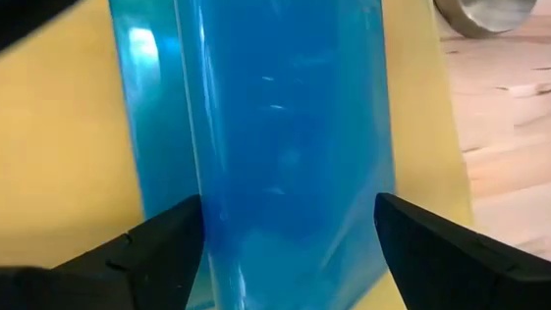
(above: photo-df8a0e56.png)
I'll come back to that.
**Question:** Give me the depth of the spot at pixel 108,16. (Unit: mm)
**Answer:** about 172 millimeters

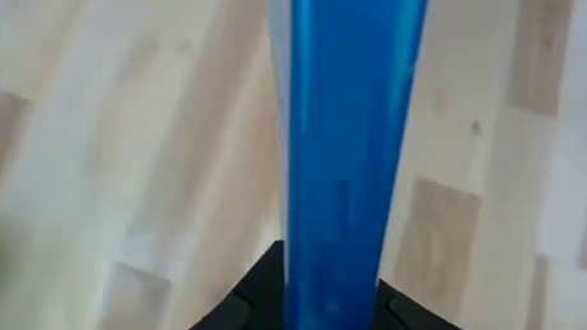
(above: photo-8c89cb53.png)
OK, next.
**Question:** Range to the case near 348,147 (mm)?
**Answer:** about 53 millimeters

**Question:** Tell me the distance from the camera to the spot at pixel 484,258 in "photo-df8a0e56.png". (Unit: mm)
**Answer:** about 64 millimeters

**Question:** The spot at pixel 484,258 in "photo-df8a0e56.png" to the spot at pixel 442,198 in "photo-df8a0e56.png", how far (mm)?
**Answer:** about 198 millimeters

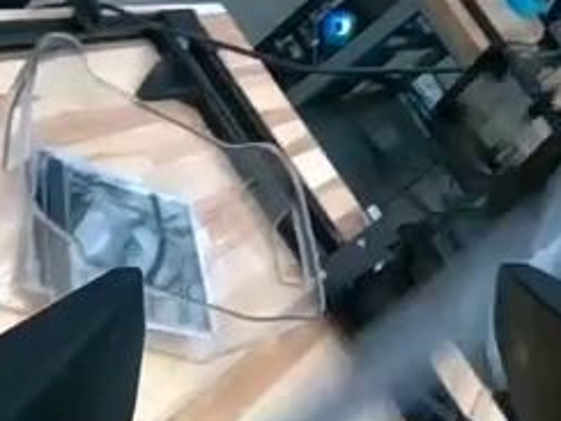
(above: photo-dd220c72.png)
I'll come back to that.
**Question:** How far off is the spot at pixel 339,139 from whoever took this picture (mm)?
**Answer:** about 2524 millimeters

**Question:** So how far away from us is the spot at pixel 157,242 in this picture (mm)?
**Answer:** about 615 millimeters

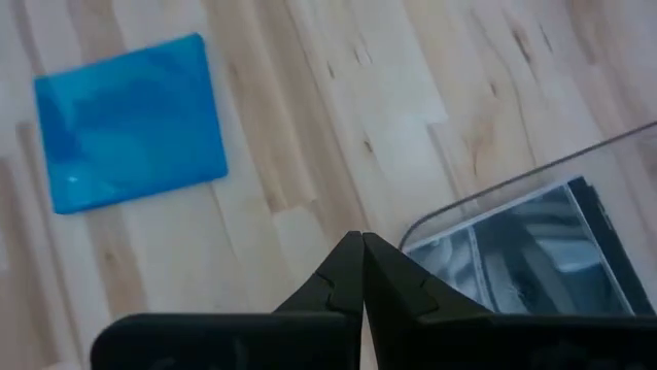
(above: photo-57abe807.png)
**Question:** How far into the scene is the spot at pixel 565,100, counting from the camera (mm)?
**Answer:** about 281 millimeters

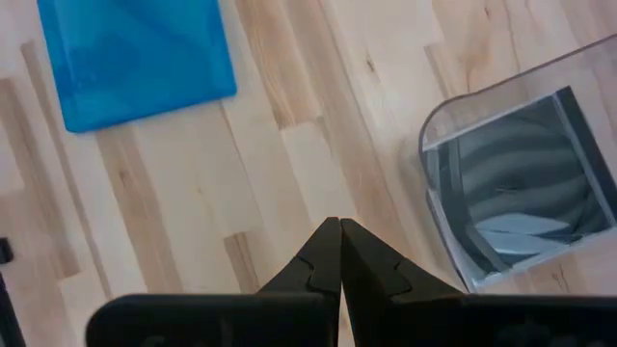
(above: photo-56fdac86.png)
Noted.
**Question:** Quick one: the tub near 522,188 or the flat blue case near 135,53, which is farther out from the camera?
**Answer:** the flat blue case

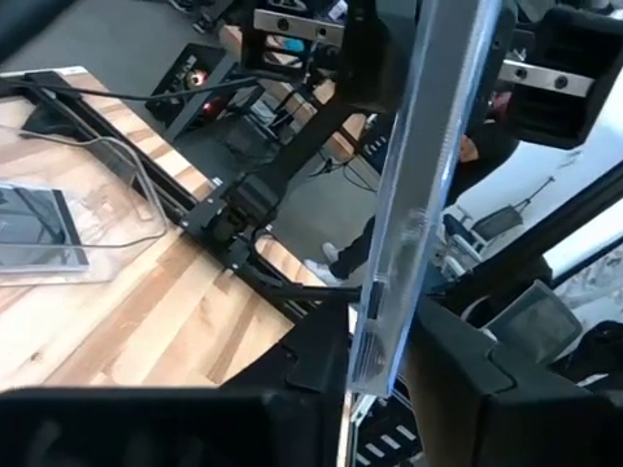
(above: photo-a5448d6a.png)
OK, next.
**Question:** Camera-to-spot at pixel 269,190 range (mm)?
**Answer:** about 681 millimeters

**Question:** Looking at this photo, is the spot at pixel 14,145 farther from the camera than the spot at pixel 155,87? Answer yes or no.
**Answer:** no

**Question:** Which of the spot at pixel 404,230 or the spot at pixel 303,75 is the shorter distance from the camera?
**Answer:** the spot at pixel 404,230

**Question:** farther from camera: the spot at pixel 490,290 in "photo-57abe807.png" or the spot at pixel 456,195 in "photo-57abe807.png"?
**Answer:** the spot at pixel 456,195 in "photo-57abe807.png"

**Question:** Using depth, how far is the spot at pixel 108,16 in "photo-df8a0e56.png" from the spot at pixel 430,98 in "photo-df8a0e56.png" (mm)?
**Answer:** about 227 millimeters

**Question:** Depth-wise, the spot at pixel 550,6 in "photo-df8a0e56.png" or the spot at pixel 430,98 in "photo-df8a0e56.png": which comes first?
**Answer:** the spot at pixel 430,98 in "photo-df8a0e56.png"

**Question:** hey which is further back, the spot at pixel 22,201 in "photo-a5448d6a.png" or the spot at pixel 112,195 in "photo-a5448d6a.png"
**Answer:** the spot at pixel 112,195 in "photo-a5448d6a.png"

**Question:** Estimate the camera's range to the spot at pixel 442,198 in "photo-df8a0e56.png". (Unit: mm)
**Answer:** about 243 millimeters

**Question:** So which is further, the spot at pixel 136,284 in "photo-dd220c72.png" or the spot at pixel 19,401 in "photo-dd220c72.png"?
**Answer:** the spot at pixel 136,284 in "photo-dd220c72.png"

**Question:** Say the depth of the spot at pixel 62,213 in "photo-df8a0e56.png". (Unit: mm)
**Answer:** about 158 millimeters

